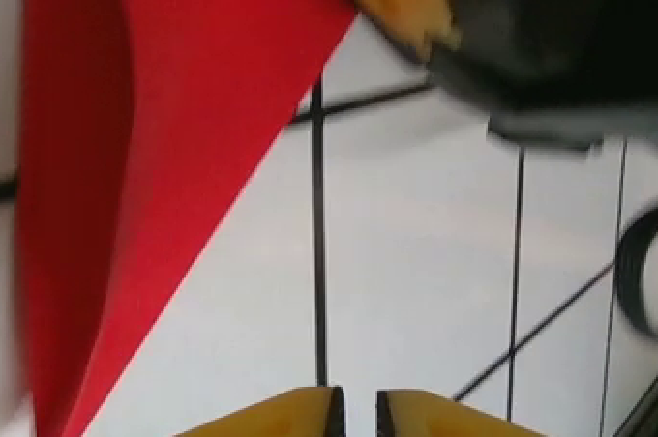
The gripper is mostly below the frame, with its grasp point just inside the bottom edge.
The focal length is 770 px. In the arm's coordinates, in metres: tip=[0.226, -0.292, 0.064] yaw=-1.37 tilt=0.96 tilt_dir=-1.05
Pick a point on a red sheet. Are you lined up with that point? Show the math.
Red sheet: pixel (180, 22)
Spot straight below the gripper: (98, 313)
Error right in the picture ≈ 0.020 m
Error up in the picture ≈ 0.047 m
Picture right, in the arm's axes = (cos(yaw), sin(yaw)) = (cos(-1.37), sin(-1.37)) = (0.199, -0.980)
Picture up, in the arm's axes = (-sin(yaw), cos(yaw)) = (0.980, 0.199)
Move = error right × picture right + error up × picture up = 0.020 × (0.199, -0.980) + 0.047 × (0.980, 0.199) = (0.050, -0.010) m
New position = tip + move = (0.226, -0.292) + (0.050, -0.010) = (0.276, -0.302) m
Length of the move = √(0.050² + (-0.010)²) = 0.051 m
Lined up (within 0.02 m)? 0.051 ≥ 0.02, so no
